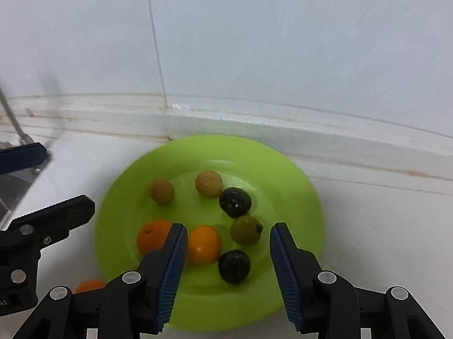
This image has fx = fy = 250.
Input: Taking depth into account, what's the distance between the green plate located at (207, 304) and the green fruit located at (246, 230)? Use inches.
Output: It's about 2.8 inches.
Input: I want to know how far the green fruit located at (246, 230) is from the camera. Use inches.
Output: Roughly 8.2 inches.
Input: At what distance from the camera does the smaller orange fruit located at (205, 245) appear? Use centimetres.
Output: I'd estimate 19.5 centimetres.
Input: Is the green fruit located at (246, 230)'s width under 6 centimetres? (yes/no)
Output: Yes
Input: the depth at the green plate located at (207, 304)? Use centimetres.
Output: 17.5 centimetres from the camera.
